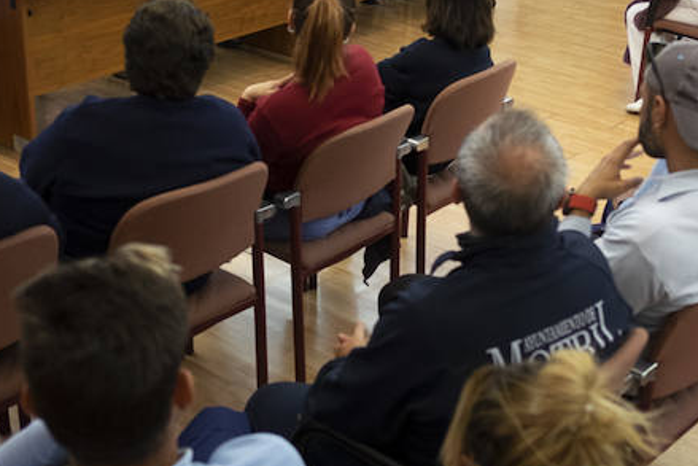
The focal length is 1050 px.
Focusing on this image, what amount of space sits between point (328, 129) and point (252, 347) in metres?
0.79

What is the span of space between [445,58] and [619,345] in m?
1.53

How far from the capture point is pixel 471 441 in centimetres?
124

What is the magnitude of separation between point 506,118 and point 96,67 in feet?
10.1

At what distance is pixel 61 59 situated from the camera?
14.7 feet

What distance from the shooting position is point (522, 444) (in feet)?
3.87

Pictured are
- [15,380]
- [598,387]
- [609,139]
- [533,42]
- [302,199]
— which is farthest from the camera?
[533,42]

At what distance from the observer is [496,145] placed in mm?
1879

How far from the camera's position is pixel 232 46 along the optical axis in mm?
6015

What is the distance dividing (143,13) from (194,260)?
2.01ft

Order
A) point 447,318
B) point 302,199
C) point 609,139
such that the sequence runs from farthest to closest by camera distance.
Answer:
point 609,139
point 302,199
point 447,318

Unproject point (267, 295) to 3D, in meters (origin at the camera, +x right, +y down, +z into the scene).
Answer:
(-0.28, 0.21, 3.63)

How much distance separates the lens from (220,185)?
7.92 feet

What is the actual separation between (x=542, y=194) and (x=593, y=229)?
37.6 inches

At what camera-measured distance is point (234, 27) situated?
5243 millimetres

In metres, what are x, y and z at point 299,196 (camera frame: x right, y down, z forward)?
(-0.13, -0.10, 2.83)

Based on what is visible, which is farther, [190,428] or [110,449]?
[190,428]

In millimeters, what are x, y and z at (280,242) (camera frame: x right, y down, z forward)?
(-194, 25, 3019)

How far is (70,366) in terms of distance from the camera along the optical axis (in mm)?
1313

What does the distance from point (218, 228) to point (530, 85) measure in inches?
131

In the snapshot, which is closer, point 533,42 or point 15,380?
point 15,380

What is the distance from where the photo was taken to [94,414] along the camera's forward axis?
1.31 m

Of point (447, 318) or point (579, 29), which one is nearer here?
point (447, 318)
